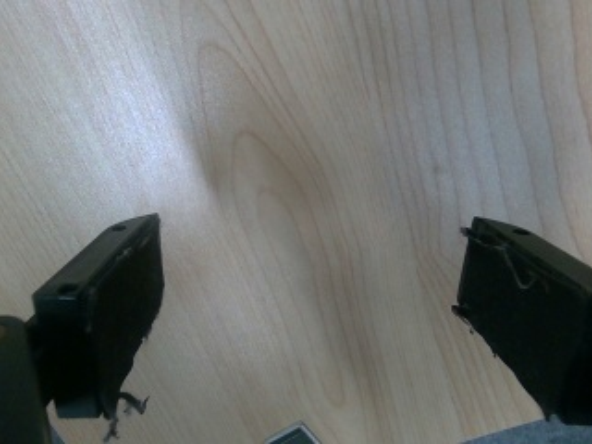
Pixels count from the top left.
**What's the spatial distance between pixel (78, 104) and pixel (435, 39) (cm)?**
11.8 centimetres

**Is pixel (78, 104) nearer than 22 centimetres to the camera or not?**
Yes

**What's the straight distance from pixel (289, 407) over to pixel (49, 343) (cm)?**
13.4 centimetres

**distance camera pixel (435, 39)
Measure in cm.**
13.2 centimetres

